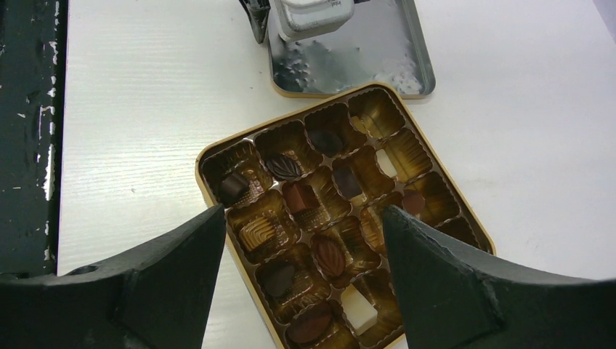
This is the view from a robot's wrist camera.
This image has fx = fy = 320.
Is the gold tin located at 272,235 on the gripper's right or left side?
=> left
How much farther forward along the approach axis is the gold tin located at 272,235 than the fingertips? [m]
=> 0.030
